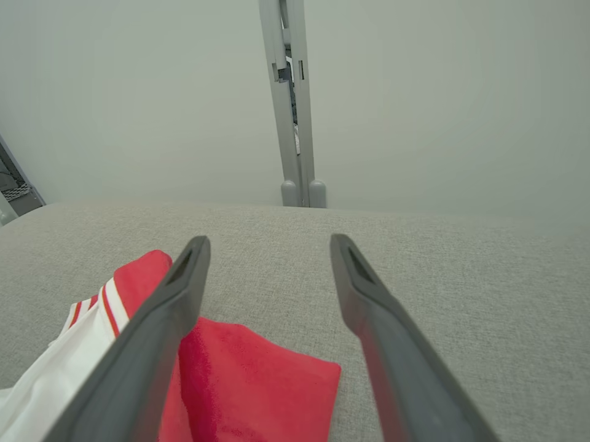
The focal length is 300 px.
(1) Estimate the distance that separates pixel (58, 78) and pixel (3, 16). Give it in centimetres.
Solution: Roughly 19.3 cm.
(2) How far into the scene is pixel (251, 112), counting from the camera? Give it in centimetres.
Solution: 67.2 cm from the camera.
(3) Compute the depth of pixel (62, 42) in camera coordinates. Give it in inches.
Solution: The camera is 26.2 in from pixel (62, 42).
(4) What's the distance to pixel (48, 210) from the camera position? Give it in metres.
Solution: Depth: 0.506 m.
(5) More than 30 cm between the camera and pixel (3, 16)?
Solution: Yes
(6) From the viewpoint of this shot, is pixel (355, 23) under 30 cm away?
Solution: No
